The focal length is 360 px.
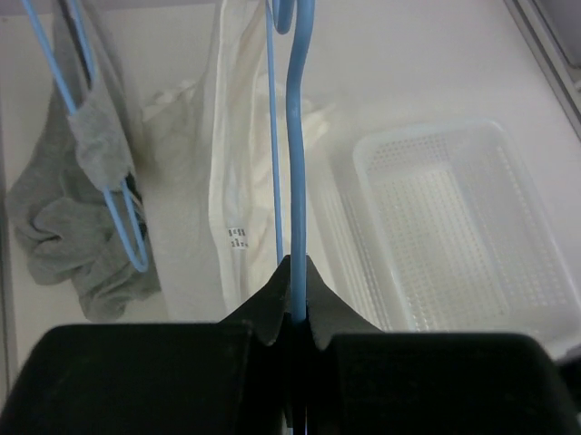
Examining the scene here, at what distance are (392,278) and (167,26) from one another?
0.555 meters

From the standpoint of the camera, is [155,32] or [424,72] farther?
[424,72]

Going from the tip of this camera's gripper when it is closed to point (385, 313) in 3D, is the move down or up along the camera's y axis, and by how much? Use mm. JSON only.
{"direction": "down", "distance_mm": 125}

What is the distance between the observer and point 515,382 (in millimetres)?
30

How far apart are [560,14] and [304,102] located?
0.641m

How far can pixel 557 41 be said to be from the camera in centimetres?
72.3

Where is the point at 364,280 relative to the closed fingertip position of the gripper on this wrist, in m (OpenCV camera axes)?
(0.105, 0.077, 0.396)

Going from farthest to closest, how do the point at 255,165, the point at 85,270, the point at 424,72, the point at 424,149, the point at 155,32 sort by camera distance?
the point at 424,72 → the point at 155,32 → the point at 424,149 → the point at 85,270 → the point at 255,165

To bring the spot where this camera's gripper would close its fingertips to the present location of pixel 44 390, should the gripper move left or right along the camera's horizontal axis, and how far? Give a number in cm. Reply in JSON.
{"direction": "left", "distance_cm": 2.3}

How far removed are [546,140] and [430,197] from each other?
30.5 cm

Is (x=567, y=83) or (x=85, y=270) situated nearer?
(x=85, y=270)

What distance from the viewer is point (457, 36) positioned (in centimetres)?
72.4

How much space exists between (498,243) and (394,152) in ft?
0.779

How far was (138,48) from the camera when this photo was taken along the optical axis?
58.5 cm

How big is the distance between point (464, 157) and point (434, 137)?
103 mm

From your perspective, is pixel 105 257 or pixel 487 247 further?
pixel 487 247

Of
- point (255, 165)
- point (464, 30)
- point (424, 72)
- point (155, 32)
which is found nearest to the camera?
point (255, 165)

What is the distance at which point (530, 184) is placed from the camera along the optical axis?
522 mm

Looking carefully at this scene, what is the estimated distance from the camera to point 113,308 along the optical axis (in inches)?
17.74

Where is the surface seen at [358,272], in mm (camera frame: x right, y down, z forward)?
(97, 84, 547)

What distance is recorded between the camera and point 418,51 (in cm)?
69.4

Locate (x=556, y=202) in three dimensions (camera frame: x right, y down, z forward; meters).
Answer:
(0.487, -0.029, 0.653)

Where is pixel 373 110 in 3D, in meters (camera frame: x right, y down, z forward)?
(0.141, -0.194, 0.635)

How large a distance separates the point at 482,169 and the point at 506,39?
1.229 feet

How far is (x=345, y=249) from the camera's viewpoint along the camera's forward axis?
0.553m

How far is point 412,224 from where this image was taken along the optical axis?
582mm

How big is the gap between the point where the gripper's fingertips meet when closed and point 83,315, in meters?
0.429
